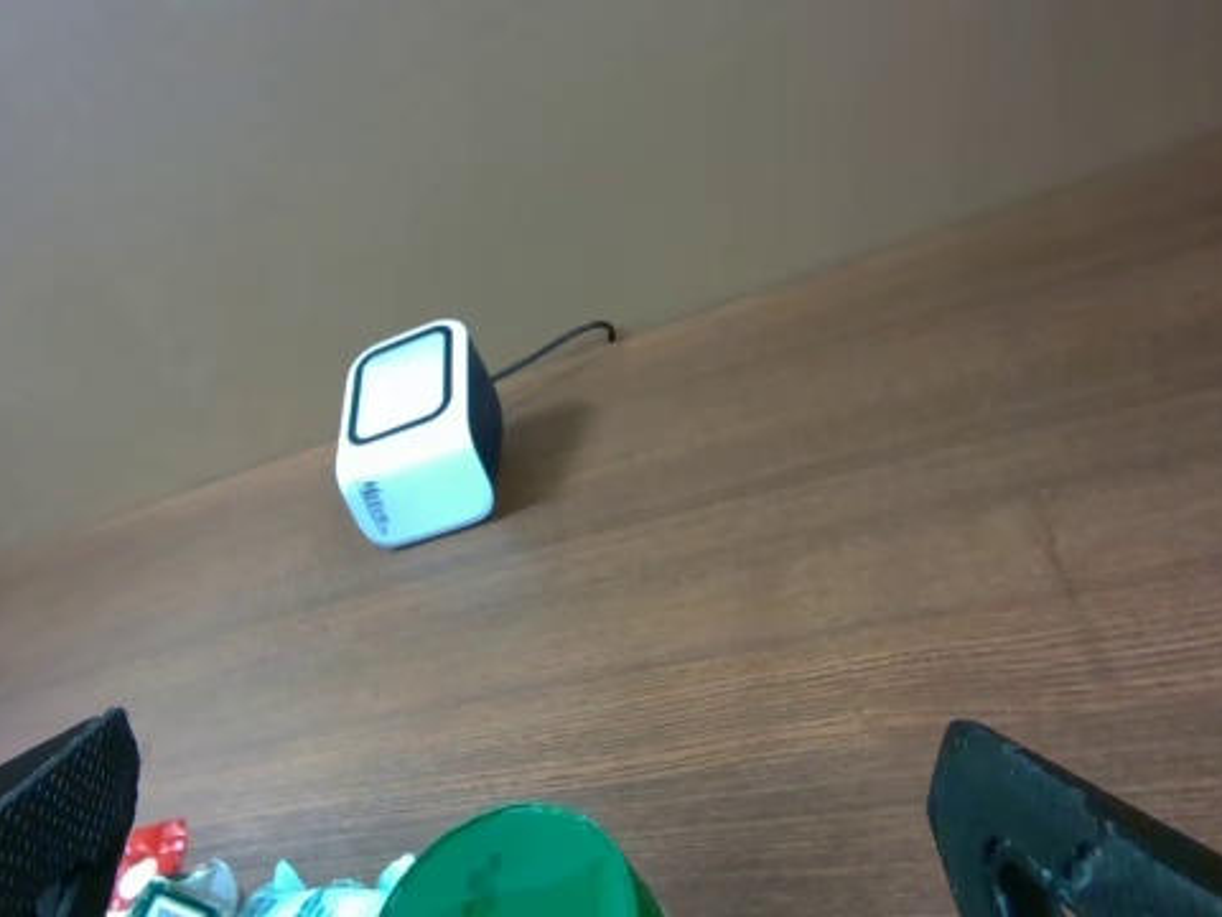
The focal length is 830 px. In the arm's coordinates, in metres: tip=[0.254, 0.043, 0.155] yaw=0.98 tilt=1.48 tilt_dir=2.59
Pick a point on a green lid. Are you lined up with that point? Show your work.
Green lid: at (528, 864)
Going straight down, the gripper lands: below the image
Error right in the image ≈ -0.040 m
Error up in the image ≈ 0.051 m
Image right, in the arm's axes = (cos(yaw), sin(yaw)) = (cos(0.98), sin(0.98)) = (0.557, 0.830)
Image up, in the arm's axes = (-sin(yaw), cos(yaw)) = (-0.830, 0.557)
Move = error right × image right + error up × image up = -0.040 × (0.557, 0.830) + 0.051 × (-0.830, 0.557) = (-0.065, -0.005) m
New position = tip + move = (0.254, 0.043) + (-0.065, -0.005) = (0.189, 0.038) m
Distance to move = √((-0.065)² + (-0.005)²) = 0.065 m
Lined up (within 0.02 m)? 0.065 ≥ 0.02, so no
